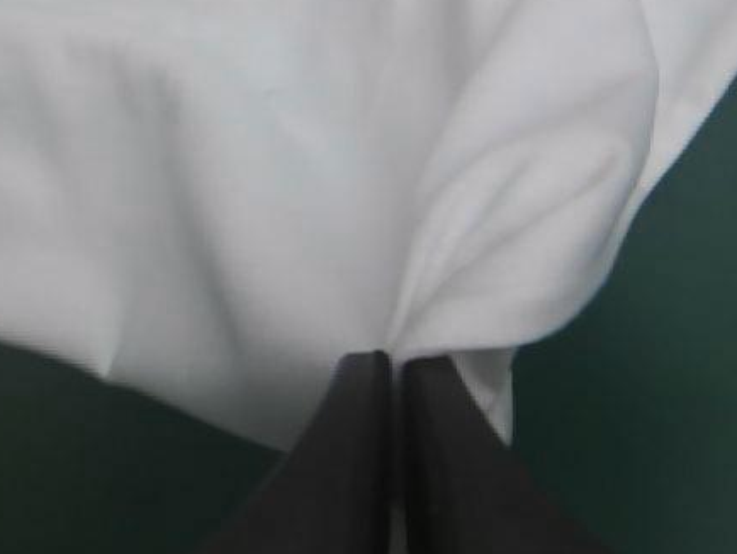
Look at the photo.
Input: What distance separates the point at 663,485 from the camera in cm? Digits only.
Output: 22.1
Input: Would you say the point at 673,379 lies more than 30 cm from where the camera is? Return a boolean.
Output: false
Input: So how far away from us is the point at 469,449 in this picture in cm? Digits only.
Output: 9.3
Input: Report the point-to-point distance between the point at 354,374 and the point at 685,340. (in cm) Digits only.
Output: 14.1
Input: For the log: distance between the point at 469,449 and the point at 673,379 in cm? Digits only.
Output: 14.7
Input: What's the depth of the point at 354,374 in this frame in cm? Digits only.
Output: 11.1
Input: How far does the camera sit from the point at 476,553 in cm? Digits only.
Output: 7.4
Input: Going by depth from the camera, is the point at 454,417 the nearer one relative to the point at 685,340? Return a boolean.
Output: true
